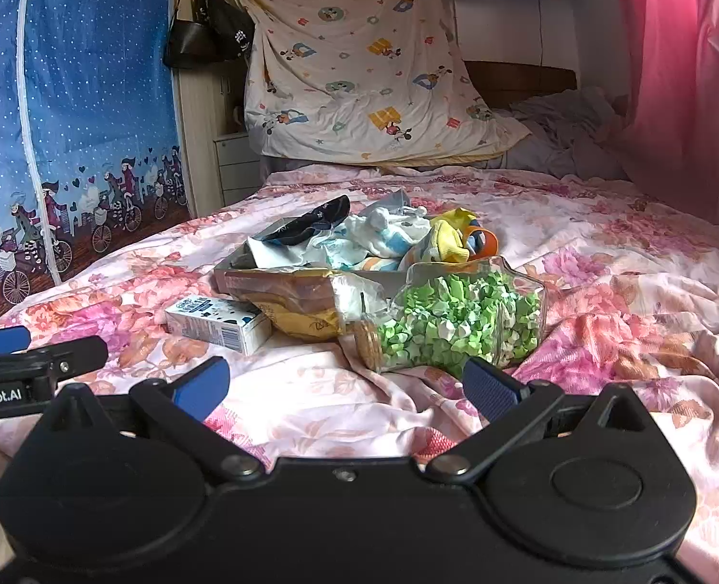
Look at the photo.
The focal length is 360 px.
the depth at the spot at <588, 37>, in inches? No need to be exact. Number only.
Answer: 44
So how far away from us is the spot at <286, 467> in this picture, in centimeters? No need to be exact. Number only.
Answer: 6
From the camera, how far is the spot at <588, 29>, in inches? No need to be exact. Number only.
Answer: 43
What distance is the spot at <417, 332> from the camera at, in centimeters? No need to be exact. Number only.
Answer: 24
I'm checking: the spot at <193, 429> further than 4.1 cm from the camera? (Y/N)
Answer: Y
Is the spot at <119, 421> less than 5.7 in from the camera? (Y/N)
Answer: Y
